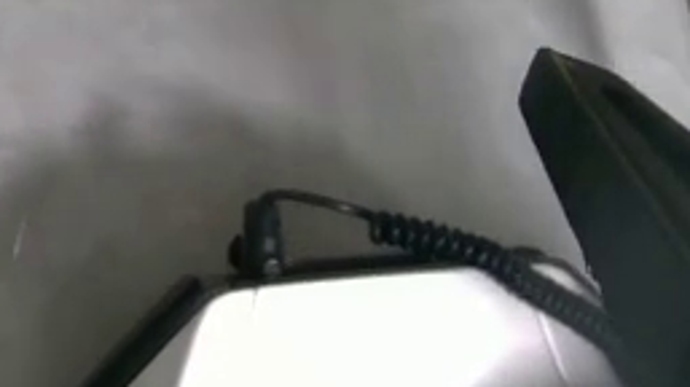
Guess how far pixel x=390, y=321 is from the lens. -> About 22.1 inches.
From the camera's viewpoint, is pixel x=498, y=9 closer in than pixel x=116, y=329? -> Nope.
So how far away from us is pixel x=538, y=216 in this picture? -> About 35.2 inches.
